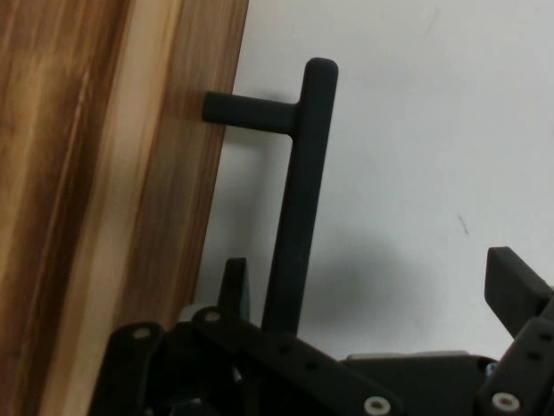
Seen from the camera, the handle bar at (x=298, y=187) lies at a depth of 205mm.
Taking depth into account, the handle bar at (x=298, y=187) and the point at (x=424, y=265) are 95mm apart.
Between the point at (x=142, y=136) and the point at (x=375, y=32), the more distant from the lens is the point at (x=375, y=32).
